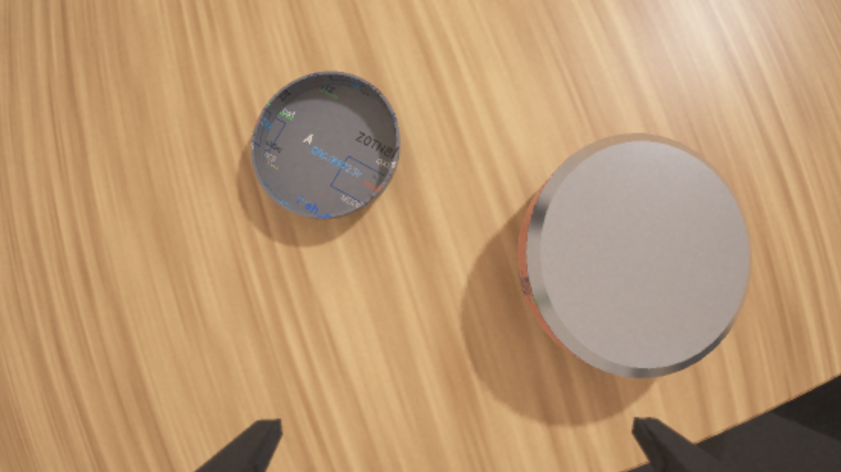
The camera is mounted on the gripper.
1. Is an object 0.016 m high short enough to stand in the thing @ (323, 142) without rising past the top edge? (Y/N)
N.
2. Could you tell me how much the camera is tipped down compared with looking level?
84 degrees.
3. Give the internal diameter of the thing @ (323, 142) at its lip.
0.056 m.
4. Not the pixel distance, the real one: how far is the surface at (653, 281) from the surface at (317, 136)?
0.138 m.
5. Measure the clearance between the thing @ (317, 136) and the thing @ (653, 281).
0.051 m.
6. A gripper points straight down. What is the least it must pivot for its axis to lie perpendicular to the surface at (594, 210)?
0 degrees.
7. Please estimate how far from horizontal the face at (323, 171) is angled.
0 degrees.
